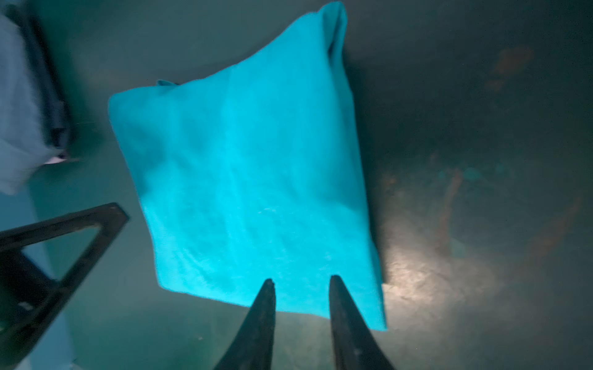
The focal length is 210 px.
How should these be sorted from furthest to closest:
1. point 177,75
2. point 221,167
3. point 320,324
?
point 177,75 → point 320,324 → point 221,167

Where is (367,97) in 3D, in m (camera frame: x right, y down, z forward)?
(0.048, -0.049, 0.141)

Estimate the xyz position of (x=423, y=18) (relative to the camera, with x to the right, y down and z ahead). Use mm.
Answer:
(75, -86, 122)

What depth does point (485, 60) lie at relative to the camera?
0.113 m

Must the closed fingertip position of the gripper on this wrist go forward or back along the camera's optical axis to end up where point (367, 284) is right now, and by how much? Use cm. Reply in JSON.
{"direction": "forward", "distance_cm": 3.2}

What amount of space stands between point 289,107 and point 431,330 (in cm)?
17.4

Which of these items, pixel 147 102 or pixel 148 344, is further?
pixel 148 344

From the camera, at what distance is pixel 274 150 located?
0.133m

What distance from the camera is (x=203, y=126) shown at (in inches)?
6.67

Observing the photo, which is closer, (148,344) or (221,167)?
(221,167)

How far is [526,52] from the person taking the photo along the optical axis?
0.106 m

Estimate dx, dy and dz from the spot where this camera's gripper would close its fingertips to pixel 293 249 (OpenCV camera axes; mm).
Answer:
(-1, -3, 47)

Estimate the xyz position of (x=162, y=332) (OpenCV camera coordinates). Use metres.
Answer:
(-0.199, 0.220, 0.308)

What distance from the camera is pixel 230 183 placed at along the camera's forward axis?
158 mm

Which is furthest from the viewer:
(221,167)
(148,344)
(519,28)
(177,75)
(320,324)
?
(148,344)

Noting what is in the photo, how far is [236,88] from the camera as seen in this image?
0.465 feet

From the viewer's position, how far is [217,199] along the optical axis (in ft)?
0.557

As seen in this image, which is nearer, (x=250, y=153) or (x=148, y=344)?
(x=250, y=153)

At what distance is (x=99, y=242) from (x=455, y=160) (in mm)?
223

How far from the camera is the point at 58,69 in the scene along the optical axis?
0.319 m

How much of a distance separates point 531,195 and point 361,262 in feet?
0.323

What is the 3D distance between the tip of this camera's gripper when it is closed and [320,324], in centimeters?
12.1

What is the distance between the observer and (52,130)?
0.308m

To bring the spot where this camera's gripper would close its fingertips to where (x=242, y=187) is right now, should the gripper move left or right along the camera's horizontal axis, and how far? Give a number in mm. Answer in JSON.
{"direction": "left", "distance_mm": 38}

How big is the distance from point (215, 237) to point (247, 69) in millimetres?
125

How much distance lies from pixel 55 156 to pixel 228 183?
363 millimetres

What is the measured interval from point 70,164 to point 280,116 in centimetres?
43.9
